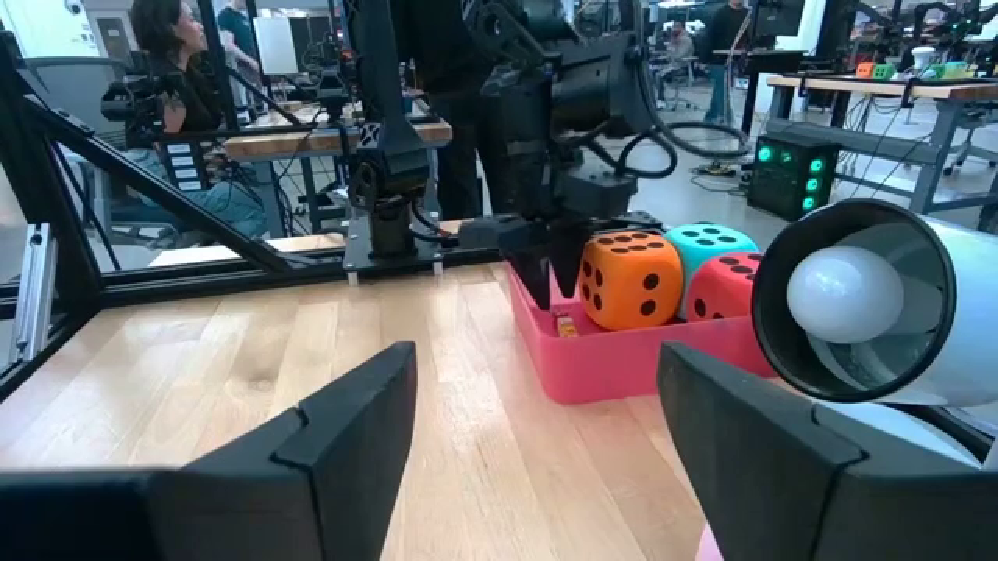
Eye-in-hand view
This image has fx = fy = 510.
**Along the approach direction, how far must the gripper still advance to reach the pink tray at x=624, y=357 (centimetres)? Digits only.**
24.7

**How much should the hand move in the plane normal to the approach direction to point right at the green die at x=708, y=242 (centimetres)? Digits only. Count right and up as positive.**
(19.4, -8.6)

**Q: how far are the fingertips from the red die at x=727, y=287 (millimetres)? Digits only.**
360

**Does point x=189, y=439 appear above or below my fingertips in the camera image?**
below

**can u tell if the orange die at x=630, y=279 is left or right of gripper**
right

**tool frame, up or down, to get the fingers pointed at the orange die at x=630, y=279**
down

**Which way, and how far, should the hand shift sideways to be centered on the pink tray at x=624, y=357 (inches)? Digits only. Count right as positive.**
3.4

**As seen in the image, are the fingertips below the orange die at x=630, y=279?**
yes

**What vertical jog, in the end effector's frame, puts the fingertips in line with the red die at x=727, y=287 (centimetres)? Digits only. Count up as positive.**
-10.1

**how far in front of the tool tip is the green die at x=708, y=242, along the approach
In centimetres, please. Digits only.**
37.5

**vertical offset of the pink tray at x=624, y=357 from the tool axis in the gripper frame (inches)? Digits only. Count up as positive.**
-5.5

